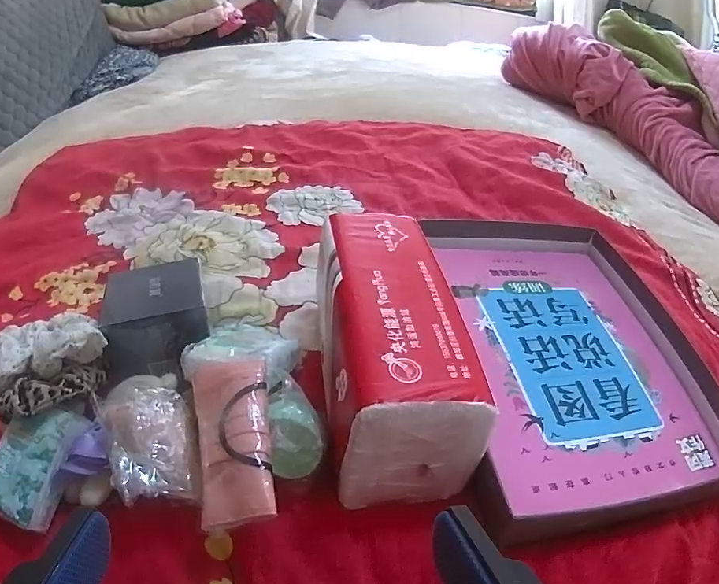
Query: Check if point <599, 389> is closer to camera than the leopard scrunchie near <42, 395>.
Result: no
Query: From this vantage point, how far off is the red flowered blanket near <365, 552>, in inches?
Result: 9.1 in
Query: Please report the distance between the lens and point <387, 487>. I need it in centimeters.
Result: 24.8 cm
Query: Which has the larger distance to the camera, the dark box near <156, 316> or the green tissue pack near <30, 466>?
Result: the dark box
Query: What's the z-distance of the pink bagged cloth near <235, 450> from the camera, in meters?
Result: 0.220 m
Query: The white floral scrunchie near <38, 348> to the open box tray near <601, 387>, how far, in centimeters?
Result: 39.0 cm
